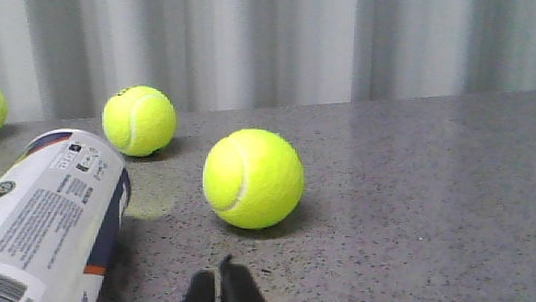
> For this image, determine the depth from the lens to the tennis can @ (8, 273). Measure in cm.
around 20 centimetres
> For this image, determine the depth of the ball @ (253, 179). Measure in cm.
around 33 centimetres
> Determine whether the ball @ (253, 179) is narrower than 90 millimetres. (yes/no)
yes
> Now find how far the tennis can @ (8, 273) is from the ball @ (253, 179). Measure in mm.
around 170 millimetres
